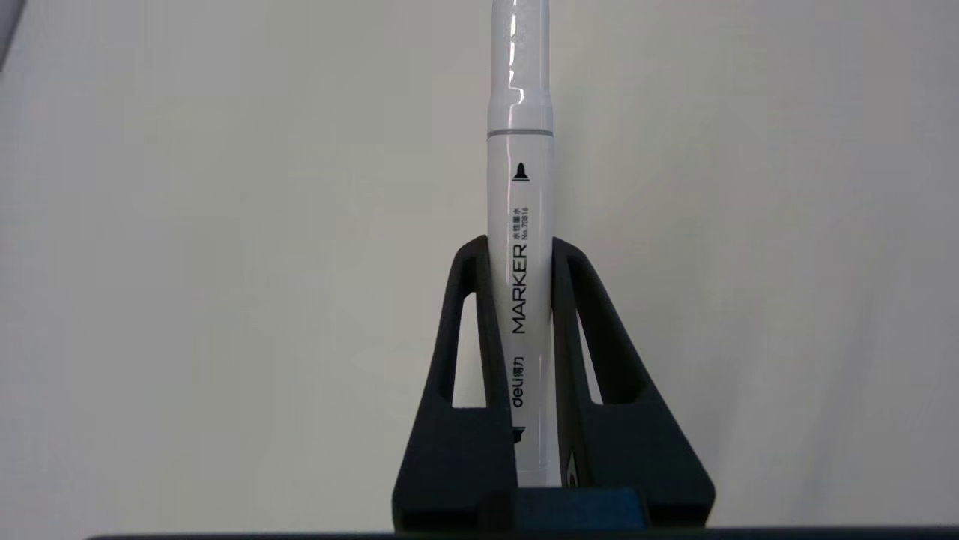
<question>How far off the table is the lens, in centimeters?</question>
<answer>It's 21.8 cm up.</answer>
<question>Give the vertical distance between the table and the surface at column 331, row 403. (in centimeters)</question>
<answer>Its height is 0.0 cm.</answer>
